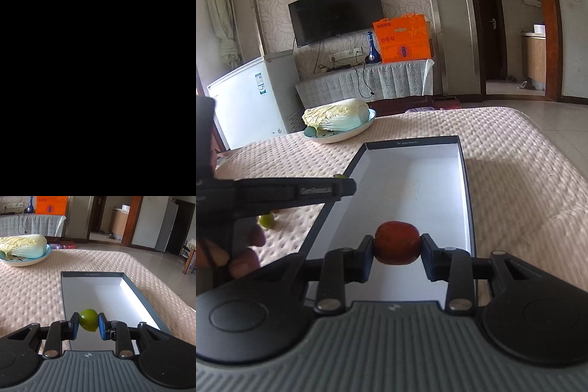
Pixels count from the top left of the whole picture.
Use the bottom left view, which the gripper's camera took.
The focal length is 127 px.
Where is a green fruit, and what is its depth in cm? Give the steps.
Position in the image: (88, 322)
Opposite edges: (88, 308), (88, 331)
Size in the image = 331 - 308 = 23 px
True size ≈ 2.5 cm
Distance = focal length · true size / size in the image = 127 · 2.5 / 23 = 13.8 cm
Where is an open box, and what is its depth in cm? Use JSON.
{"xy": [106, 298], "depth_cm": 30.1}
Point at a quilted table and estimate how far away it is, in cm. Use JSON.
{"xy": [12, 289], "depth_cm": 27.2}
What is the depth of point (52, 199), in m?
1.286
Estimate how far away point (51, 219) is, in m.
1.446
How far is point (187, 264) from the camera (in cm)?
193.5
